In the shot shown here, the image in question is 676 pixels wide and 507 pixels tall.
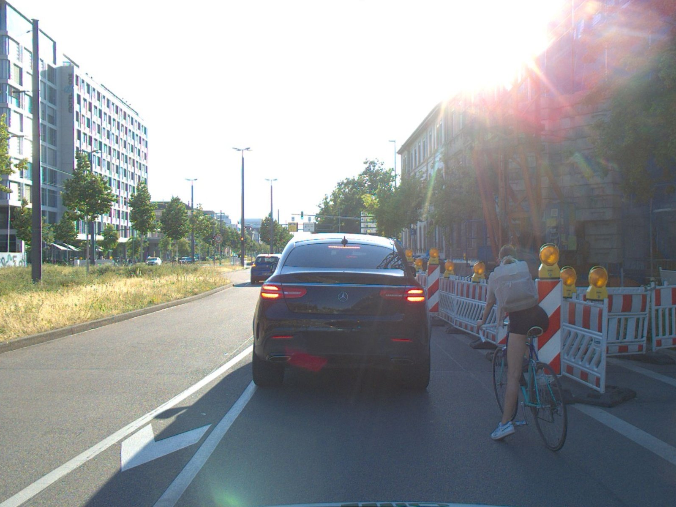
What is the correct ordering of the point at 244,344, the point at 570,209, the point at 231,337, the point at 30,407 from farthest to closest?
the point at 570,209 > the point at 231,337 > the point at 244,344 > the point at 30,407

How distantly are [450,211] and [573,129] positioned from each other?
47.6ft

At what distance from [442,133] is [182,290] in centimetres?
3334

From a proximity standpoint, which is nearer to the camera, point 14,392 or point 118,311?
point 14,392

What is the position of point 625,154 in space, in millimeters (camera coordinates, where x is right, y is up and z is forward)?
(5251, 1734, 12292)

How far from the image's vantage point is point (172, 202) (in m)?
50.5

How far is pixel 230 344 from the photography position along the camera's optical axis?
11.4 meters

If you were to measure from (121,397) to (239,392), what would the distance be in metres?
1.22

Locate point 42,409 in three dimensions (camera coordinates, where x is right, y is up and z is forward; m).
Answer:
(-2.83, -1.42, 6.63)

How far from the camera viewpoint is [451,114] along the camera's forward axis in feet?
162

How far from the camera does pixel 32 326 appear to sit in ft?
39.0

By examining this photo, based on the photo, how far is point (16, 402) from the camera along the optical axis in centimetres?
698

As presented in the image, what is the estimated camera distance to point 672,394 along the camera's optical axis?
7.68 metres

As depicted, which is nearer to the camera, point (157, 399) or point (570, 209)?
point (157, 399)

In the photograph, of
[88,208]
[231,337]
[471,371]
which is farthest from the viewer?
[88,208]

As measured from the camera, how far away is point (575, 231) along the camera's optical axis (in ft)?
50.2

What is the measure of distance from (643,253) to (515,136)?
6583 mm

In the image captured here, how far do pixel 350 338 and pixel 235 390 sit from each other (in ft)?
5.31

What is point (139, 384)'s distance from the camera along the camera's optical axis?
7956 millimetres

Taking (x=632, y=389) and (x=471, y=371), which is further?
(x=471, y=371)

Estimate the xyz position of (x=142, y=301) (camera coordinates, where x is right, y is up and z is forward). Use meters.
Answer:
(-4.93, -1.15, 17.34)

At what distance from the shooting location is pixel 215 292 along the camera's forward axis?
25.0 meters

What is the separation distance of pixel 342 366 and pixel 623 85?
301 inches
